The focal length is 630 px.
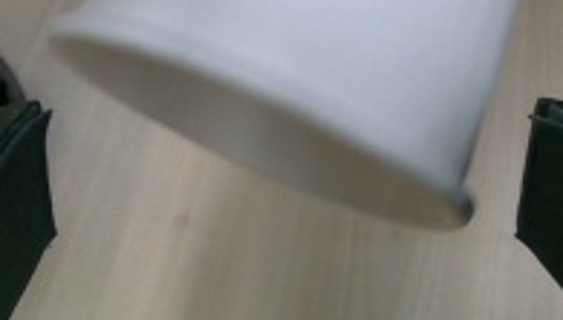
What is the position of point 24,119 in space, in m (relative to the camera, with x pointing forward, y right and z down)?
(0.085, -0.036, -0.006)

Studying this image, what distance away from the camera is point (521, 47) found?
0.30m

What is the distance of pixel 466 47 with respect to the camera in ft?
0.31

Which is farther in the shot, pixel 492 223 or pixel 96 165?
pixel 492 223

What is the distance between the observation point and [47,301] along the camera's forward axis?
221 millimetres

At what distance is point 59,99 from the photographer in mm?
244

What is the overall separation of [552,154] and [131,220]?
180 mm

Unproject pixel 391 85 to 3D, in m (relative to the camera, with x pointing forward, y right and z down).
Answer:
(0.088, 0.015, -0.011)

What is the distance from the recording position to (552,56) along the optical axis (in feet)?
0.97

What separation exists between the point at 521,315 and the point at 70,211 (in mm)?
176

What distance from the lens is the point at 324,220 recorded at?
0.825ft

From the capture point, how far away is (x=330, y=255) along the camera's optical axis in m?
0.25

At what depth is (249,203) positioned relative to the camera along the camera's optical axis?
0.811 feet

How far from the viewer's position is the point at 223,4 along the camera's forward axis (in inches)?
3.36

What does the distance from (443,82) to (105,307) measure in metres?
0.17

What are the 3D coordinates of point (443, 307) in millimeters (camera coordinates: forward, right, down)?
(250, 60, 55)

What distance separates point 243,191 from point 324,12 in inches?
6.59

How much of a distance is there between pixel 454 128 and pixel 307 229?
0.518 feet
